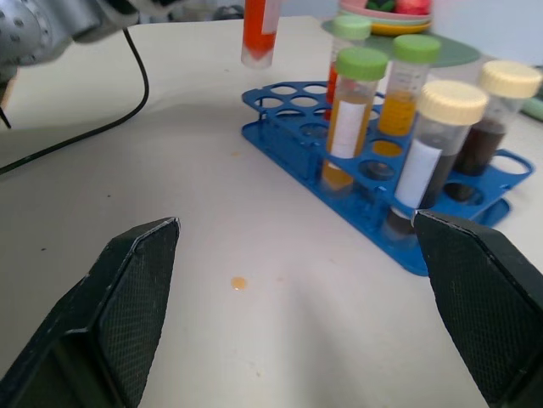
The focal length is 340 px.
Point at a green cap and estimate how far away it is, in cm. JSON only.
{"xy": [361, 64], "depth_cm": 21.1}
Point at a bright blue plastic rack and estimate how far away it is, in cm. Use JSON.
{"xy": [289, 132], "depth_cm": 29.2}
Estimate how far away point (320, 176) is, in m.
0.292
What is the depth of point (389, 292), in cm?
22.3
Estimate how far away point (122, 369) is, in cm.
6.3
